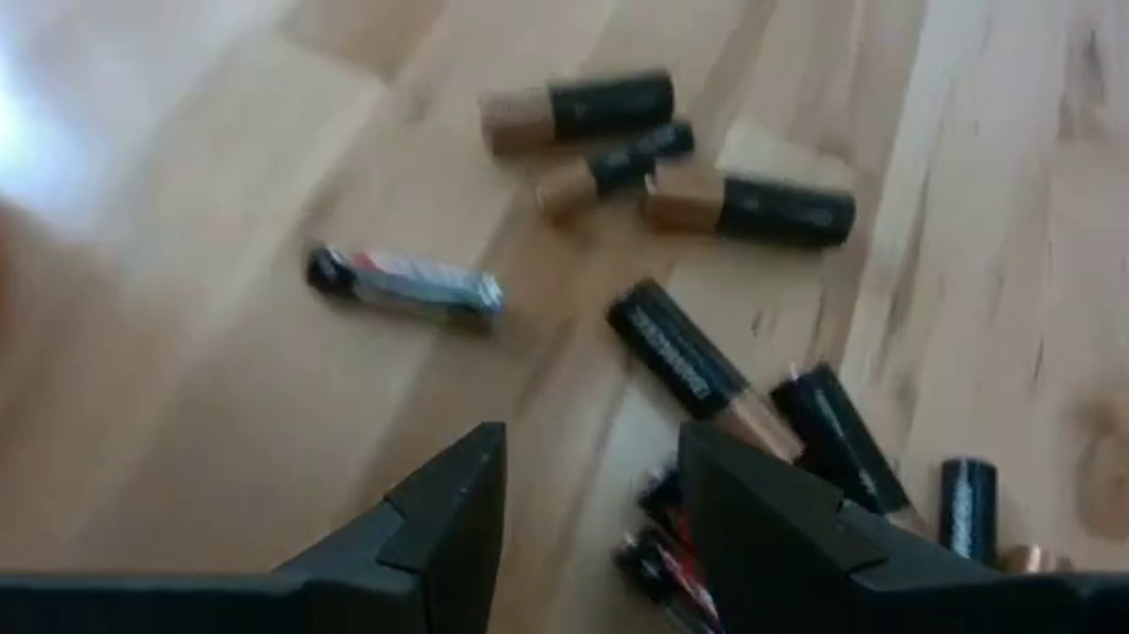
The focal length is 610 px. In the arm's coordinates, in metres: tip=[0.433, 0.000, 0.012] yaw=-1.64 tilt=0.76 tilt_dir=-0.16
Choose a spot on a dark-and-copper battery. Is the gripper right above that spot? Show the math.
Dark-and-copper battery: at (614, 104)
Going straight down, the gripper lands at: (584, 478)
Gap right in the image ~ 0.008 m
Gap up in the image ~ 0.092 m
Image right, in the arm's axes = (cos(yaw), sin(yaw)) = (cos(-1.64), sin(-1.64)) = (-0.069, -0.998)
Image up, in the arm's axes = (-sin(yaw), cos(yaw)) = (0.998, -0.069)
Move = gap right * image right + gap up * image up = 0.008 * (-0.069, -0.998) + 0.092 * (0.998, -0.069) = (0.091, -0.014) m
New position = tip + move = (0.433, 0.000) + (0.091, -0.014) = (0.524, -0.014) m
Distance to move = sqrt(0.091**2 + (-0.014)**2) = 0.092 m
Lined up (within 0.02 m)? 0.092 >= 0.02, so no
